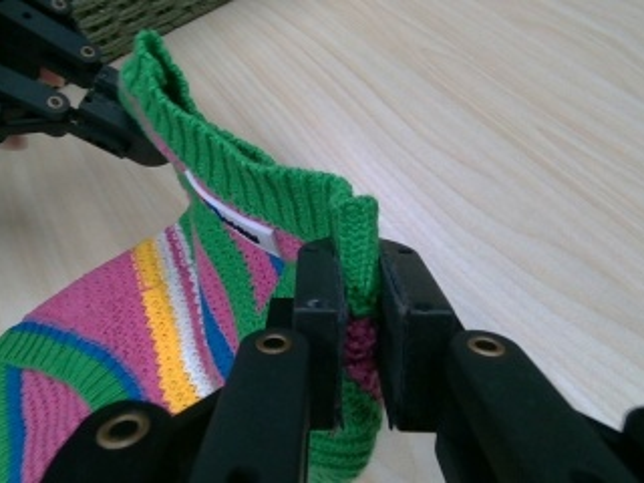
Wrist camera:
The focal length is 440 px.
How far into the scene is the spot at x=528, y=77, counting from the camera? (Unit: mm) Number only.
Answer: 284
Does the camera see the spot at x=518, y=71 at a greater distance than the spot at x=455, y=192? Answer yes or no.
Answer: Yes
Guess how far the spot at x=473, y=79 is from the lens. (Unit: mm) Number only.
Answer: 288
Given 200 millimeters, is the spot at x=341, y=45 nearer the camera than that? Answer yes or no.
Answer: No
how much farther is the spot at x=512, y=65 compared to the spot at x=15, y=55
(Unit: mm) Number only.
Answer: 104
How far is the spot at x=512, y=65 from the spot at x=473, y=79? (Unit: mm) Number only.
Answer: 28
